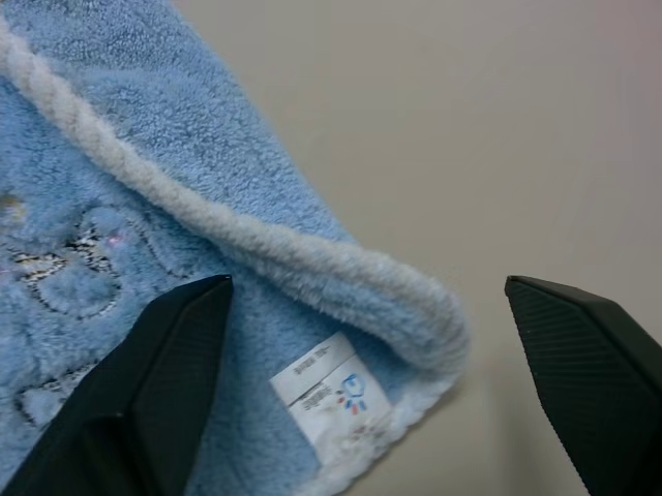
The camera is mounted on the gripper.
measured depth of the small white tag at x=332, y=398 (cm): 10
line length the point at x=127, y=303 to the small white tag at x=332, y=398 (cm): 5
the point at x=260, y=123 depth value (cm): 12
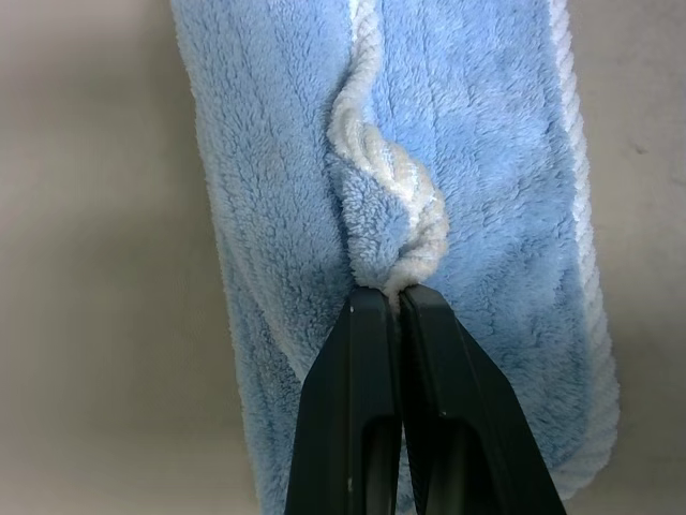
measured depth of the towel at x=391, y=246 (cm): 9
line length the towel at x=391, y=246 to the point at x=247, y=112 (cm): 5
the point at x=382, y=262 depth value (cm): 9
